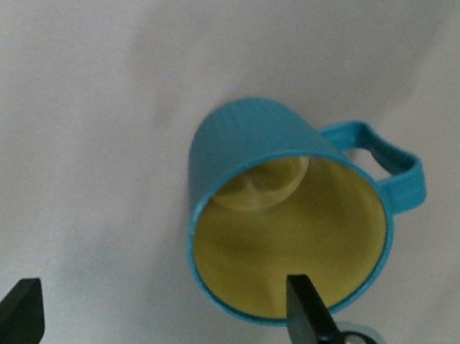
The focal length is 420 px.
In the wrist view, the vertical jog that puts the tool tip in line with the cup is 0.6 cm up.
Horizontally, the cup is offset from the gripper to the right.
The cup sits 24.2 cm from the camera.
